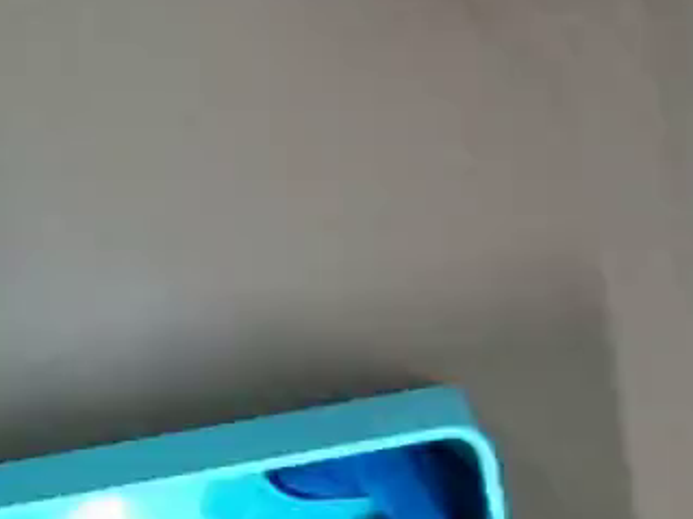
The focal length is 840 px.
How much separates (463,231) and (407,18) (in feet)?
0.307

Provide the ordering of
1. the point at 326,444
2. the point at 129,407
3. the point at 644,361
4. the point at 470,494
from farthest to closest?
the point at 129,407
the point at 644,361
the point at 470,494
the point at 326,444

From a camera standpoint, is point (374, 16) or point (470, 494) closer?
point (470, 494)

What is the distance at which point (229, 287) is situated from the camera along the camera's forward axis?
1.288 feet

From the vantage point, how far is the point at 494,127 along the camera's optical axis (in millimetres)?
372

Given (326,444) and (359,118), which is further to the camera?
(359,118)

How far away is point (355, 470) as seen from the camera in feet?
1.111

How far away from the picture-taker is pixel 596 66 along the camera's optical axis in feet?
1.197

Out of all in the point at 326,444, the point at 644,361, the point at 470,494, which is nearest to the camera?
the point at 326,444

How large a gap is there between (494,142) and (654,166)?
7.3 centimetres

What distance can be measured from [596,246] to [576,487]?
115 millimetres

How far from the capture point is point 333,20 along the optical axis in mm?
377

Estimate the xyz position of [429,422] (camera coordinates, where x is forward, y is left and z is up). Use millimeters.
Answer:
(305, -30, -60)

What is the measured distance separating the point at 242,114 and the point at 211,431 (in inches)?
5.47

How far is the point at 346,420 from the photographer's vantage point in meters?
0.344

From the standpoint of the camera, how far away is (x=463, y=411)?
322mm

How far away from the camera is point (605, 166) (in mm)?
368

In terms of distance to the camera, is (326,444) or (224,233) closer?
(326,444)

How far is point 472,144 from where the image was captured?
1.227 ft

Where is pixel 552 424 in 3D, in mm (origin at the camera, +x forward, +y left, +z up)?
(381, -96, -77)

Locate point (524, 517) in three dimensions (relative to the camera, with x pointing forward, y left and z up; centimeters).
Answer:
(38.6, -8.5, -12.4)

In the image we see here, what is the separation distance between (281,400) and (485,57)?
0.587ft

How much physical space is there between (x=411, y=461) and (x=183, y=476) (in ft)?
0.288
